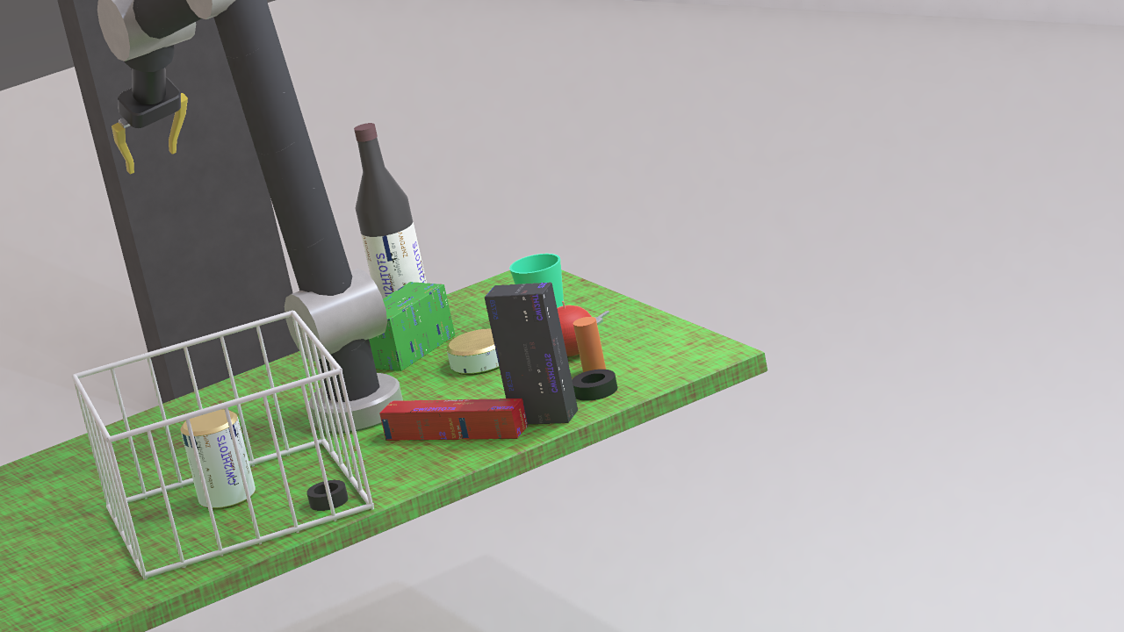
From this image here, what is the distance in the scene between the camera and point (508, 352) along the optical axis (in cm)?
399.3

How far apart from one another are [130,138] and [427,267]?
95.4 cm

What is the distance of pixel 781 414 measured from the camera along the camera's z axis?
5.493 metres

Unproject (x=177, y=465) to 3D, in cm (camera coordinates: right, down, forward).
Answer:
(-49.9, 19.4, 404.1)

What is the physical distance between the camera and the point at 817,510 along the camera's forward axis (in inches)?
200.77

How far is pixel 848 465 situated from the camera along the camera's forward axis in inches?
206.27

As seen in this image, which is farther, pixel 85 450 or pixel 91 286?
pixel 91 286

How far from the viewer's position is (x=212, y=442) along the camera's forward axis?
12.871ft

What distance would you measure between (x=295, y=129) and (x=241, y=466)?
49.4 centimetres

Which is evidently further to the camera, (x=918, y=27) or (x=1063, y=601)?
(x=918, y=27)

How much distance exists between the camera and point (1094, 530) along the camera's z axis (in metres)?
4.840

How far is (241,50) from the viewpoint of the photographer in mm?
4013

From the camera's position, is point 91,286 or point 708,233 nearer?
point 708,233

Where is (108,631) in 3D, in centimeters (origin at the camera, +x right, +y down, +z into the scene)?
(-54.0, 37.6, 370.7)

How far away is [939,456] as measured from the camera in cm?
520.6

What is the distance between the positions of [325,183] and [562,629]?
8.453 ft

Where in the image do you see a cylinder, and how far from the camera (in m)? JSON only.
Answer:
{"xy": [589, 344], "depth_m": 4.120}

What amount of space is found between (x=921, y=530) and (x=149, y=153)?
173.6 centimetres
